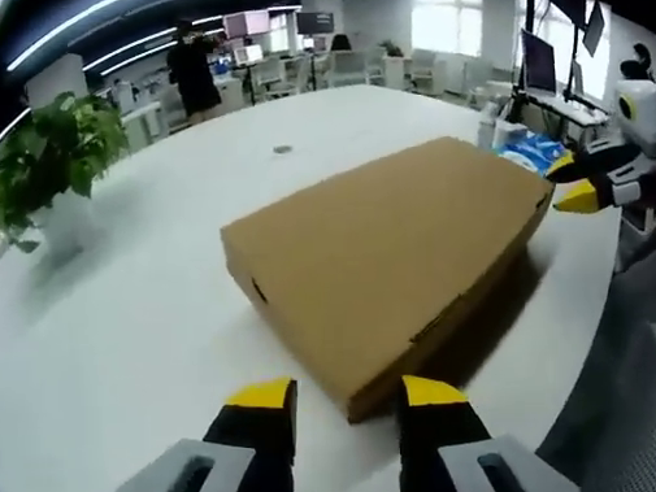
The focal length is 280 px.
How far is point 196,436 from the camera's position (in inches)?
6.27

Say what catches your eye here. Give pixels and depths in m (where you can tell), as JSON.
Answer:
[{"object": "flat brown cardboard shoe box", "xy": [383, 248], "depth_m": 0.170}, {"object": "potted plant", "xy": [46, 164]}, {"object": "table", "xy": [117, 326], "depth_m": 0.244}]

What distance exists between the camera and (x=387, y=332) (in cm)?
12.9

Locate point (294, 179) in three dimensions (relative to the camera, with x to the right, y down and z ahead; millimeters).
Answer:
(-56, -108, 437)

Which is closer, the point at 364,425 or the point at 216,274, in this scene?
the point at 364,425

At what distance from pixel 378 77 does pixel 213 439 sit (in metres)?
4.371

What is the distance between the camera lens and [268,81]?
4338 millimetres

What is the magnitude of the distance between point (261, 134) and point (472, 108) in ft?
8.010

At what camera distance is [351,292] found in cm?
14.8

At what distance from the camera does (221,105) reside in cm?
261.7

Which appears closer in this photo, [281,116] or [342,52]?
[281,116]

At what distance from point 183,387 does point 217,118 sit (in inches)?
38.39

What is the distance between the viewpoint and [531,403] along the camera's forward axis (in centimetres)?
14.7

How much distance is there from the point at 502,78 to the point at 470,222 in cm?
492.6

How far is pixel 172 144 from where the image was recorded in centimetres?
74.7

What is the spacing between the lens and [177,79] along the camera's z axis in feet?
6.443

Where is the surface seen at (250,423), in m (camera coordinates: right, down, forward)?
(-0.027, 0.057, 0.073)

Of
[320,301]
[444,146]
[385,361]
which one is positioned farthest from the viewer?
[444,146]
